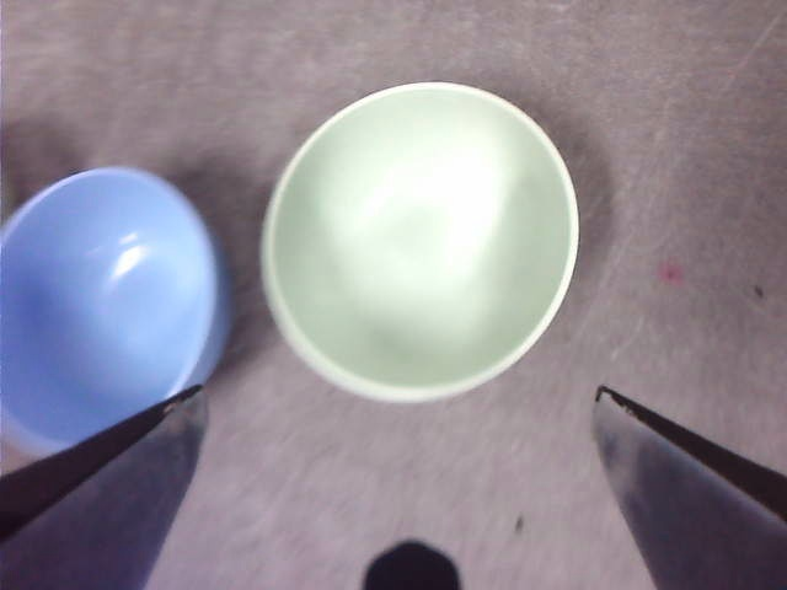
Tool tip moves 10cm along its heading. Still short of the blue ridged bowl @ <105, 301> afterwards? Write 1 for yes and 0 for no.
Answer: 1
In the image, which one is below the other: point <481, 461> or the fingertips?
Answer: point <481, 461>
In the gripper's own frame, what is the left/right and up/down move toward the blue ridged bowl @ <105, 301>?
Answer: 17.4cm left, then 5.0cm down
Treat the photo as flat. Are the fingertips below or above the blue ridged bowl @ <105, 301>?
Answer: below
